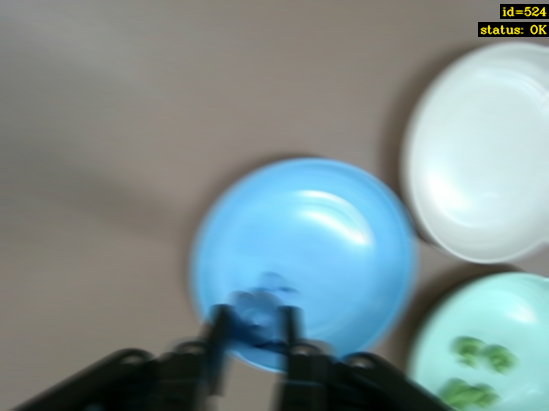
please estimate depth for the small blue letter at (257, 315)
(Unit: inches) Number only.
5.9
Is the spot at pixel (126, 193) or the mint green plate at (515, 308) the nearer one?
spot at pixel (126, 193)
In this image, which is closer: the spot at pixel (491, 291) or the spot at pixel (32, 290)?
spot at pixel (32, 290)
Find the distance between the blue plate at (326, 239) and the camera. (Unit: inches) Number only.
12.1
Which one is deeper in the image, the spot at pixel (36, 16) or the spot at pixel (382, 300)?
spot at pixel (382, 300)
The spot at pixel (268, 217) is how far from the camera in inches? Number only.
11.5
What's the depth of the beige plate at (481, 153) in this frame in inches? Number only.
12.5
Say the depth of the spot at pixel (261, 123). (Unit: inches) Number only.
11.1
